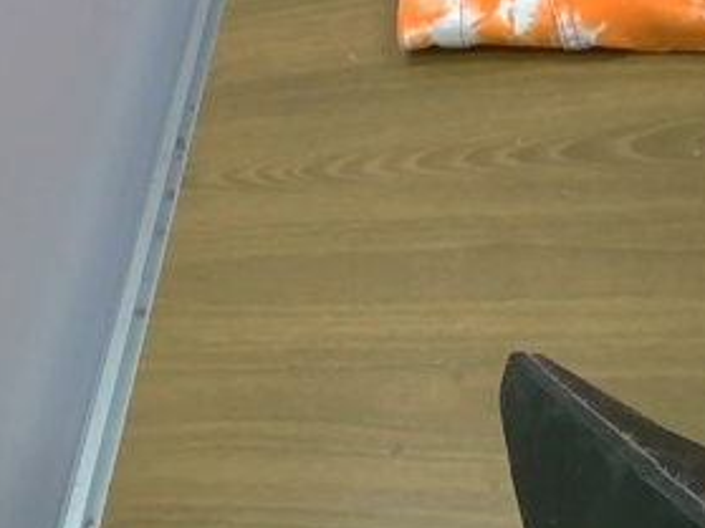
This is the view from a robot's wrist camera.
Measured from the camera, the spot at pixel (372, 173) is 56.2 centimeters away.
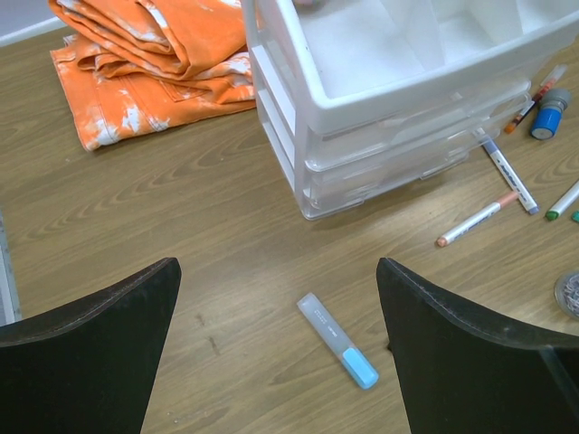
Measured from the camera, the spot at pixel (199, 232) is 44.1 centimeters away.
